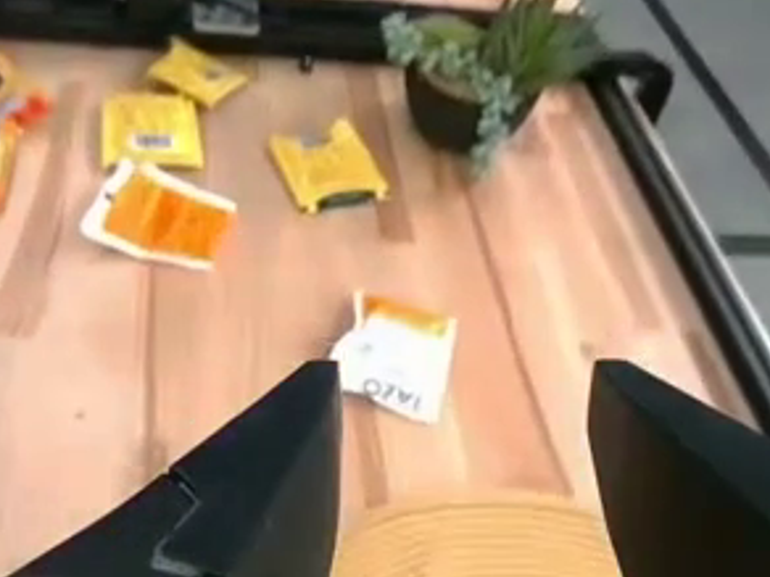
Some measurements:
the white-and-orange tea sachet located at <156, 217> grasp width (m): 0.078
